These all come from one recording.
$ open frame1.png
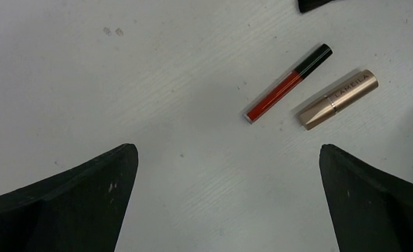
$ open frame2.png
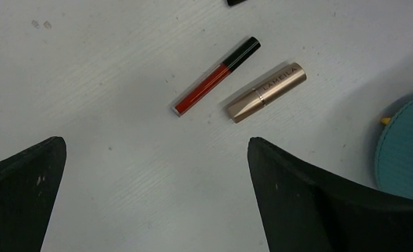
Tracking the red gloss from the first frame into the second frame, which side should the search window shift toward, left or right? left
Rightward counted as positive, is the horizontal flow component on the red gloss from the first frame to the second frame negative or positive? negative
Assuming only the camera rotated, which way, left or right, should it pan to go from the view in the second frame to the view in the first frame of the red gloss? left
